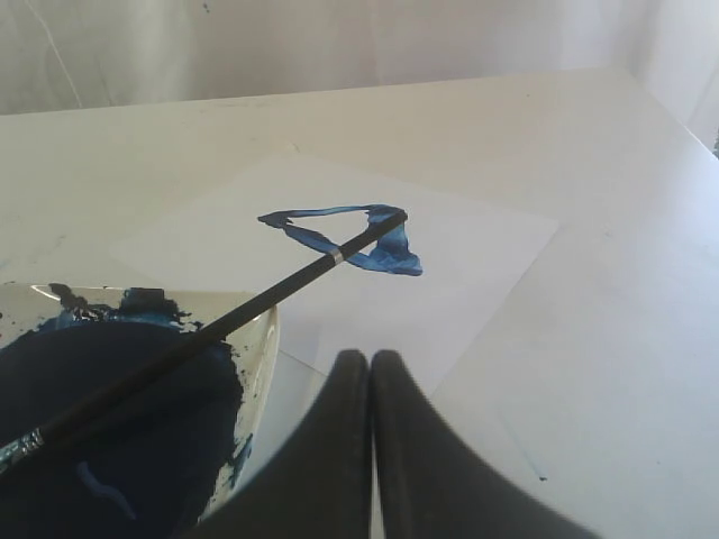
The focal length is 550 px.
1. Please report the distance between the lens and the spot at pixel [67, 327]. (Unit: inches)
About 14.9in.
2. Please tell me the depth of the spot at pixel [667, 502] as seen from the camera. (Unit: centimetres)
Approximately 25.3cm.
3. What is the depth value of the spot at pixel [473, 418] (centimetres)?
Its depth is about 29.9cm.
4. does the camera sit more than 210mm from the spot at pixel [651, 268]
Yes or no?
yes
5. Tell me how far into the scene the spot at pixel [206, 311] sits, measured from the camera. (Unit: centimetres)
Depth: 36.9cm.
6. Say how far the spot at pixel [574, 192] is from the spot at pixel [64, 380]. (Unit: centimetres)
Just about 40.3cm.
